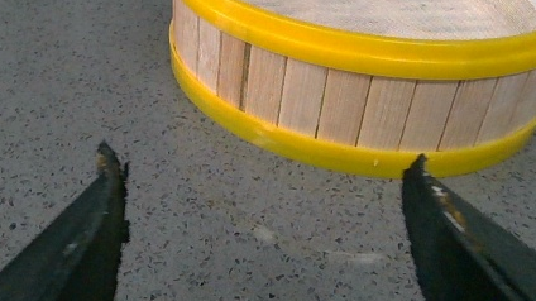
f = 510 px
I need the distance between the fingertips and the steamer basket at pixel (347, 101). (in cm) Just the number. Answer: 11
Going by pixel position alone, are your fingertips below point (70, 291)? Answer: no
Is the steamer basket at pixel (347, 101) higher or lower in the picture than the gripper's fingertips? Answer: higher
